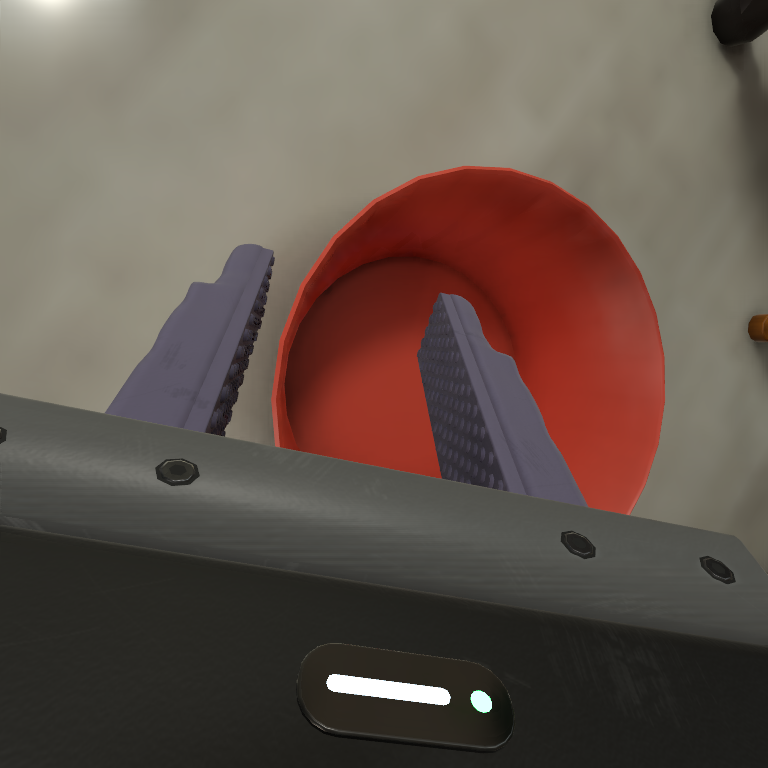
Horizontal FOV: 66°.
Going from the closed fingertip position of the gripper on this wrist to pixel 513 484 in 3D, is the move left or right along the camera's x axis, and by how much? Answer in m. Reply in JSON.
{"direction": "right", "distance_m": 0.034}

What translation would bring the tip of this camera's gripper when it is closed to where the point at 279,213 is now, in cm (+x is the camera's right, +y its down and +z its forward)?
(-6.0, -9.2, 21.5)

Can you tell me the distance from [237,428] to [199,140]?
0.19 metres

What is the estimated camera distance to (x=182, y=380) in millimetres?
101

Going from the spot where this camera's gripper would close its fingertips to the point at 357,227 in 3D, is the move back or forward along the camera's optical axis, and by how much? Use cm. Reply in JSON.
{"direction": "forward", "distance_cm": 11.9}

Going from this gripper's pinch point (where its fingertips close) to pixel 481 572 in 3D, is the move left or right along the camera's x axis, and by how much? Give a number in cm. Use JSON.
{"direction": "right", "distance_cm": 2.2}

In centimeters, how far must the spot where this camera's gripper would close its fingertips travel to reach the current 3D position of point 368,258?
23.7

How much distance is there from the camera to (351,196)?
418mm

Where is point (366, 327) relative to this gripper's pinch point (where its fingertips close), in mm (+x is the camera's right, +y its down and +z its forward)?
(-2, -17, 241)

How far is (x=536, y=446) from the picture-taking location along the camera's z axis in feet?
0.38

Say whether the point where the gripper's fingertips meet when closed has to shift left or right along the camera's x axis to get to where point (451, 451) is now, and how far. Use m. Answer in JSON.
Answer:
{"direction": "right", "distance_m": 0.026}

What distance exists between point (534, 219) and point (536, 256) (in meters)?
0.04

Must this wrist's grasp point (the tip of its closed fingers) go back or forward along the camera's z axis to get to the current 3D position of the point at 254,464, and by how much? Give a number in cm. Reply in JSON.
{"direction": "back", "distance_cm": 11.2}

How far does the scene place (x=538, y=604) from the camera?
65 millimetres

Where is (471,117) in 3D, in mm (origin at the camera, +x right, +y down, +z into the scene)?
(67, -204, 451)

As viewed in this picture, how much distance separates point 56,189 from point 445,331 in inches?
11.71

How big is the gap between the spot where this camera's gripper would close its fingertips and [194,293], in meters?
0.06

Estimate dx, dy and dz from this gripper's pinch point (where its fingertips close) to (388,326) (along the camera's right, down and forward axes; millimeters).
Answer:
(14, -18, 248)

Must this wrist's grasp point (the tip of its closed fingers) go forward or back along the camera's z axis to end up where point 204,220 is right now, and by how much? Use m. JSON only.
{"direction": "forward", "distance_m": 0.197}

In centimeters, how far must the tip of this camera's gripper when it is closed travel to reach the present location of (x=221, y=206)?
24.0
